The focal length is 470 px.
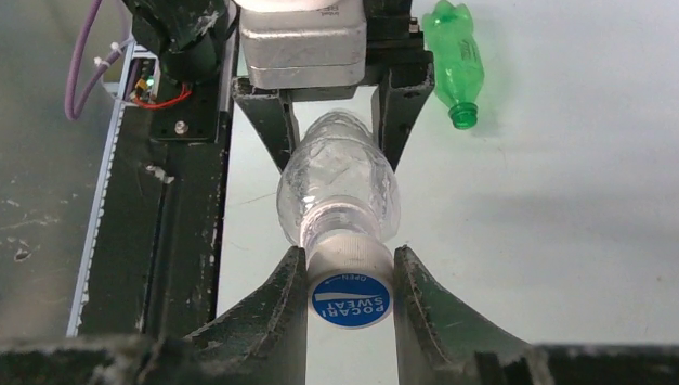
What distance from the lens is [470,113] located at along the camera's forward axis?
19.91 inches

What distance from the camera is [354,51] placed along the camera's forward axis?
157 mm

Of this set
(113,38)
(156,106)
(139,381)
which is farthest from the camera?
(113,38)

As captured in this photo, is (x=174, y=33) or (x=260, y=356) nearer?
(x=260, y=356)

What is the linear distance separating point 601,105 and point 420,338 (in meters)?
0.59

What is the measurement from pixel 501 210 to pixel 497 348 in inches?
17.97

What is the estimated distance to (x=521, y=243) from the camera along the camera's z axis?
48.5cm

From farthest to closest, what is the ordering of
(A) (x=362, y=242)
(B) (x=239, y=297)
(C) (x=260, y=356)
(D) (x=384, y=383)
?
(B) (x=239, y=297)
(D) (x=384, y=383)
(A) (x=362, y=242)
(C) (x=260, y=356)

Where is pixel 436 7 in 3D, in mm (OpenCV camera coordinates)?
(116, -219, 549)

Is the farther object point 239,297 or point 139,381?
point 239,297

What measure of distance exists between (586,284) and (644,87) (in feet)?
0.94

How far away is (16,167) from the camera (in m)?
0.50

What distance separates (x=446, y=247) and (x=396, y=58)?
0.31m

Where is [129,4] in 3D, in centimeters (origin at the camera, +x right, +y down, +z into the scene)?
(-19.5, -17.4, 44.0)

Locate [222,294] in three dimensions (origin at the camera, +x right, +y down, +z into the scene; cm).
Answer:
(-11.4, 9.9, 45.6)

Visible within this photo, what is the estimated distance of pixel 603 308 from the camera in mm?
457

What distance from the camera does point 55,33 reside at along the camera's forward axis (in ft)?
1.91

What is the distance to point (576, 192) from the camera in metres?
0.51

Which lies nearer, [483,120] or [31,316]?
[31,316]

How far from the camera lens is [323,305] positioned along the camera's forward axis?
13.9 centimetres

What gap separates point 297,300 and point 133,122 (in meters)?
0.49

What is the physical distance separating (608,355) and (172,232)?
0.48 metres

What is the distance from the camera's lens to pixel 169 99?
0.54 meters
